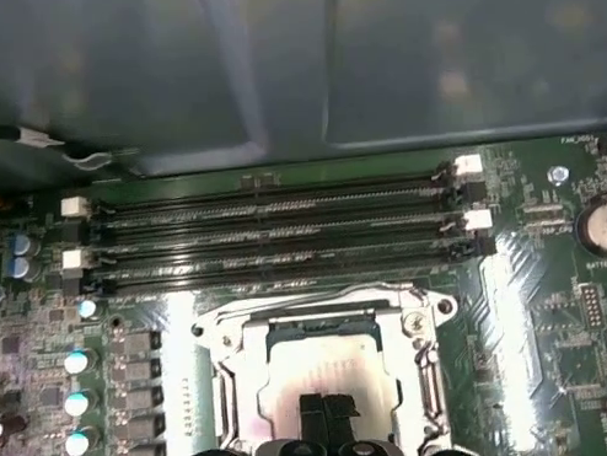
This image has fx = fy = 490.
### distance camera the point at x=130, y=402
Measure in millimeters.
176 millimeters

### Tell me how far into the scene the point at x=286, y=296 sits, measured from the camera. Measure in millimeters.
187 millimeters

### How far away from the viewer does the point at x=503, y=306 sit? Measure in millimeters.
186 millimeters

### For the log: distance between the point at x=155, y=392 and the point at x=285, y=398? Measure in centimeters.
4.9 centimeters

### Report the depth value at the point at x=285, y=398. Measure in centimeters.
17.4 centimeters

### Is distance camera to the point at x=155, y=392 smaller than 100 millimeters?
no

